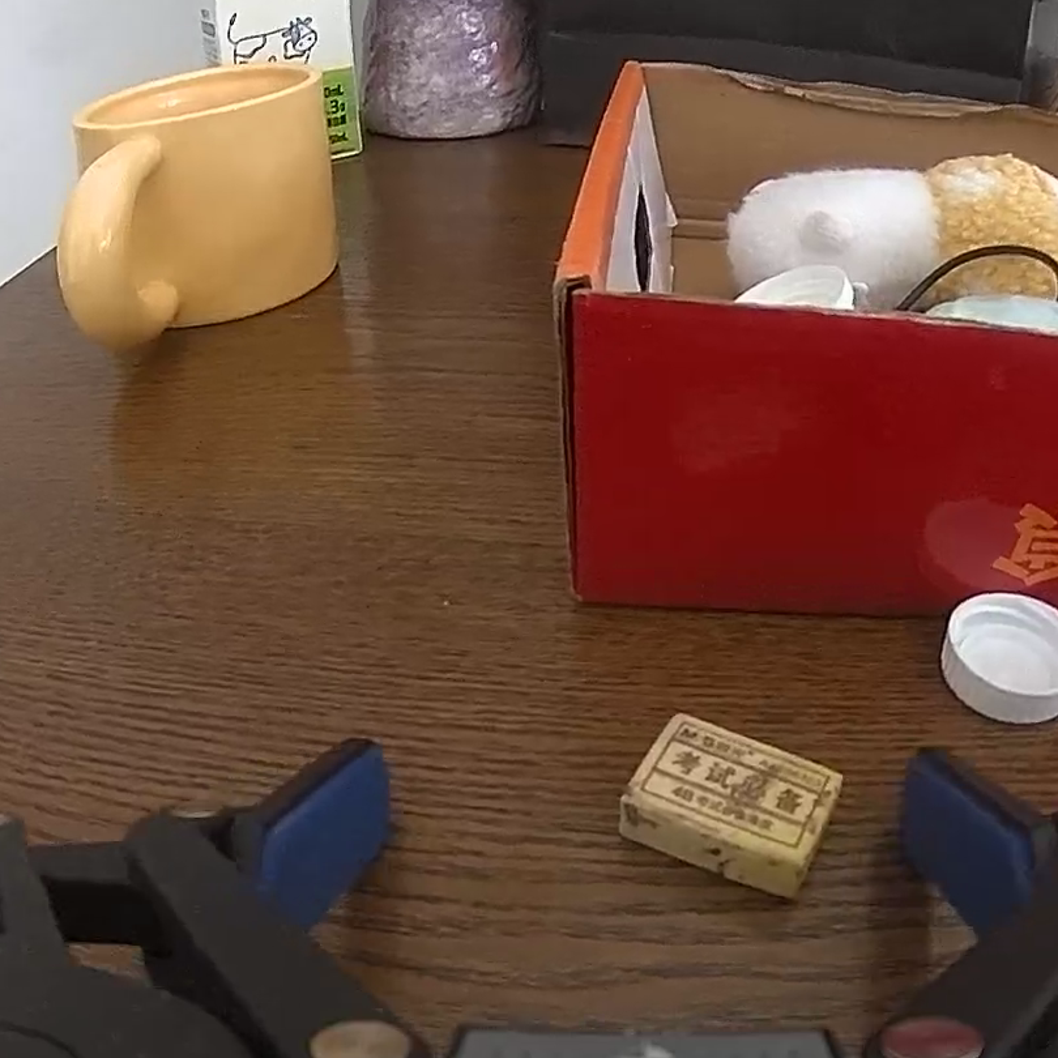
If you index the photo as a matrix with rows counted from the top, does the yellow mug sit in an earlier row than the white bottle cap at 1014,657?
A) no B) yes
B
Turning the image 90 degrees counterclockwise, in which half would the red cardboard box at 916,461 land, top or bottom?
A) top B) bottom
A
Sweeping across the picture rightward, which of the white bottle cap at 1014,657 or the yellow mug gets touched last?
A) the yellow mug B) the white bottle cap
B
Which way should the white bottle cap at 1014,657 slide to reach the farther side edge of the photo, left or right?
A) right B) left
B
